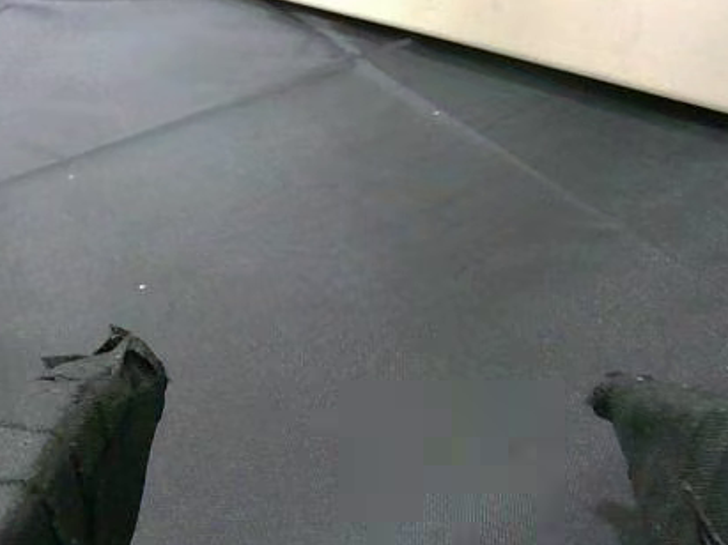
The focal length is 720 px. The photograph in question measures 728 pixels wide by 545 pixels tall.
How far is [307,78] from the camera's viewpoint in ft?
0.931

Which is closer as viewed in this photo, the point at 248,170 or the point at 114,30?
the point at 248,170

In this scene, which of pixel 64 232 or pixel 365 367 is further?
pixel 64 232

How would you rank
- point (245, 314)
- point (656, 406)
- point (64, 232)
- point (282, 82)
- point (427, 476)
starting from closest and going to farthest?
point (656, 406) < point (427, 476) < point (245, 314) < point (64, 232) < point (282, 82)

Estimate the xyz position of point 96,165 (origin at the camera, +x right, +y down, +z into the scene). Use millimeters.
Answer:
(-97, -39, 256)

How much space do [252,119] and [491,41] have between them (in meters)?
0.090

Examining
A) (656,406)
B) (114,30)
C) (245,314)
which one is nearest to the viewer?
(656,406)

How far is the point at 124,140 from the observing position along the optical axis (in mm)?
267

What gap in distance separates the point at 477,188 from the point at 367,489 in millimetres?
104

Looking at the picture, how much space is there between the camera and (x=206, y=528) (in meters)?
0.140

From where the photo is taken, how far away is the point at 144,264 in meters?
0.209

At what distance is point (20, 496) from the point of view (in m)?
0.064

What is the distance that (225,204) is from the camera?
0.744 ft

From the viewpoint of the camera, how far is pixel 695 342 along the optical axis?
0.157 metres

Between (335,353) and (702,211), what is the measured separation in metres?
0.103

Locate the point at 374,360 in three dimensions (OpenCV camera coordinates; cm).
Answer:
(0.2, 2.0, 16.7)

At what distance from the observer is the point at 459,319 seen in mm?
174

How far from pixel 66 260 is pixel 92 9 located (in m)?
0.218

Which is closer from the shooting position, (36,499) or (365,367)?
(36,499)

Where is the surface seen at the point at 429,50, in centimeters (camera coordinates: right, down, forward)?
(2.5, -8.8, 28.5)

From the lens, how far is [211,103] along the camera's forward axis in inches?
11.03

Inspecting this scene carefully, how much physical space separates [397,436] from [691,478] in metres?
0.075
